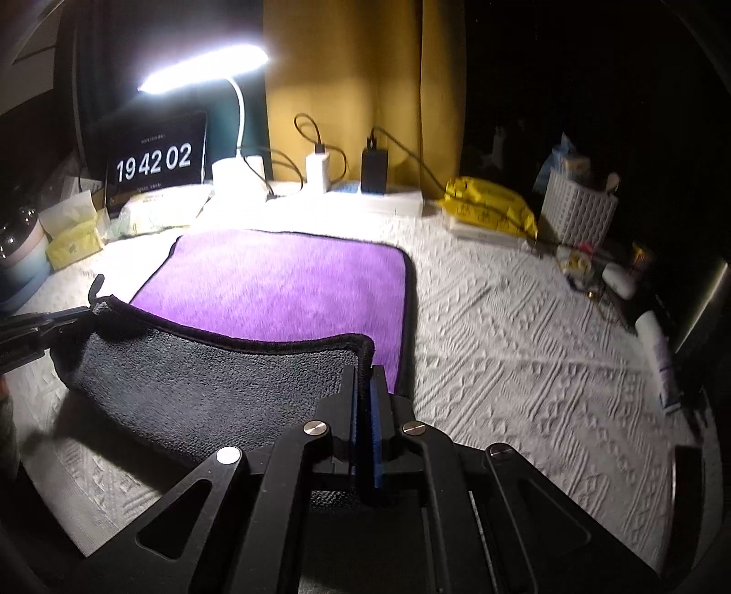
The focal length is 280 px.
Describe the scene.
A dimly lit table with a white textured cloth holds a two-sided cloth, purple on one side and dark grey on the other, with its near edge held up by grippers. Behind it are a lit lamp, a screen showing the time, plugged-in chargers and a yellow packet. A white basket and assorted small items sit on the right.
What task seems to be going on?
Two grippers seem to be folding a purple and grey towel on the table.
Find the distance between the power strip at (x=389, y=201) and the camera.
396 millimeters
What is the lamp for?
Lighting up the table
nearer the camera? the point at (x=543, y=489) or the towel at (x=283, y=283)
The point at (x=543, y=489)
